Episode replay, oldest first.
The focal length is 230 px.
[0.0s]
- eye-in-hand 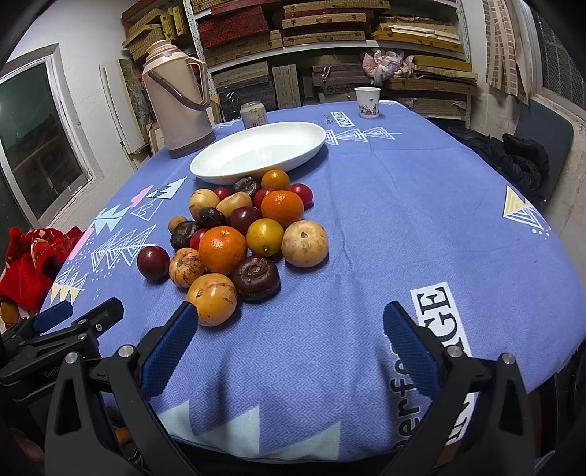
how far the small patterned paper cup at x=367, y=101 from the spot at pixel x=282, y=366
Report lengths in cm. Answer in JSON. {"estimate_cm": 61.0}
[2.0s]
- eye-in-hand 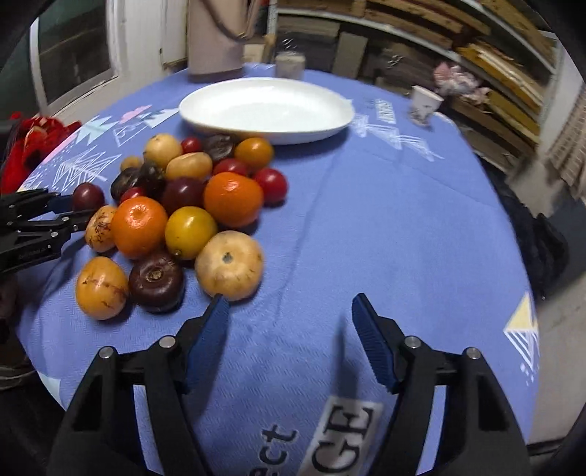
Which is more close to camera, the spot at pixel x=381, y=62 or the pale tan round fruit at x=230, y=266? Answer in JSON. {"estimate": "pale tan round fruit at x=230, y=266"}
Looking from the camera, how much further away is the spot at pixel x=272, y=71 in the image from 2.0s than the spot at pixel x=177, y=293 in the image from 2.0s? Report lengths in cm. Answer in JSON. {"estimate_cm": 38.3}
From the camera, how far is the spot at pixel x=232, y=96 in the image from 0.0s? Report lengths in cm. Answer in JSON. {"estimate_cm": 130.4}
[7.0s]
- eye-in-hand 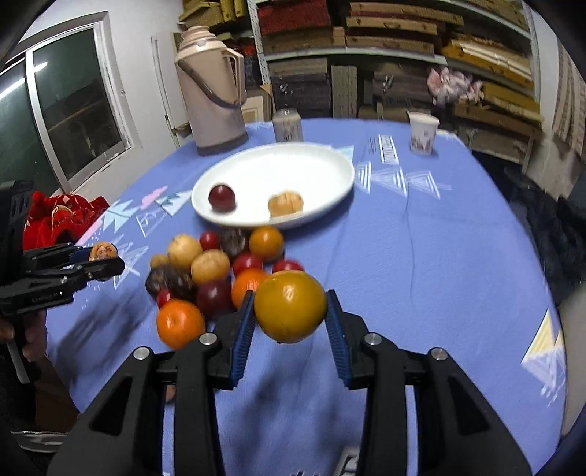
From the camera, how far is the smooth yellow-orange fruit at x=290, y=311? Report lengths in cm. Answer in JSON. {"estimate_cm": 9.6}
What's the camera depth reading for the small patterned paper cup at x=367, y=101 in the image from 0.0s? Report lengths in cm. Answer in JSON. {"estimate_cm": 48.7}
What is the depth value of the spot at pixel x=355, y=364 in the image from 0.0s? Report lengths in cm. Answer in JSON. {"estimate_cm": 13.0}
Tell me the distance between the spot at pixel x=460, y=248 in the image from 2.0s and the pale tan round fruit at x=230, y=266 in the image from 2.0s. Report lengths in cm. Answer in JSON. {"estimate_cm": 22.4}
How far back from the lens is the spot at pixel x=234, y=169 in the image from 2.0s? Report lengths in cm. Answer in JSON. {"estimate_cm": 18.5}
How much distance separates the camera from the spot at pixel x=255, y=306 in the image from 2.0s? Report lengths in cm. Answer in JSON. {"estimate_cm": 14.1}
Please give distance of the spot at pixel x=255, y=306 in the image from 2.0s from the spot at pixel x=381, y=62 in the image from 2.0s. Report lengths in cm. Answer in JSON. {"estimate_cm": 147.2}
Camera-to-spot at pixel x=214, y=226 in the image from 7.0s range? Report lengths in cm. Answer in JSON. {"estimate_cm": 31.7}
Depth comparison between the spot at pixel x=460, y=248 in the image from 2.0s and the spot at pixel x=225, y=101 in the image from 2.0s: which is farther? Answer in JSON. {"estimate": "spot at pixel x=225, y=101 in the image from 2.0s"}
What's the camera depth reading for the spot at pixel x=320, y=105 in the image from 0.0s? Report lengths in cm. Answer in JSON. {"estimate_cm": 69.4}
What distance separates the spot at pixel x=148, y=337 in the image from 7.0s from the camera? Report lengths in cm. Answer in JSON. {"estimate_cm": 19.4}
